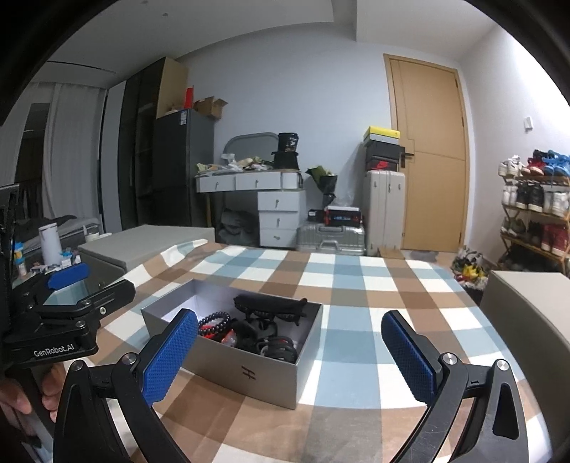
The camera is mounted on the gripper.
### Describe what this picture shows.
A wide-angle view of a room with an open gripper in front of a table with a checked cloth, an open grey box of dark items on it, and drawers, a suitcase, a door and a shoe rack behind.

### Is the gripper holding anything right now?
No, its jaws are open with nothing between them.

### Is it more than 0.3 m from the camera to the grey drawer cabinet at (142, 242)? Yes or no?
Yes.

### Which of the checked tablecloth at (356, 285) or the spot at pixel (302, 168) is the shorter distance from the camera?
The checked tablecloth at (356, 285).

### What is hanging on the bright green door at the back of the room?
The door at the back is light brown, not bright green, and nothing is seen hanging on it.

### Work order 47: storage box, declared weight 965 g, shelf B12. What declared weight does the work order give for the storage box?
965 g

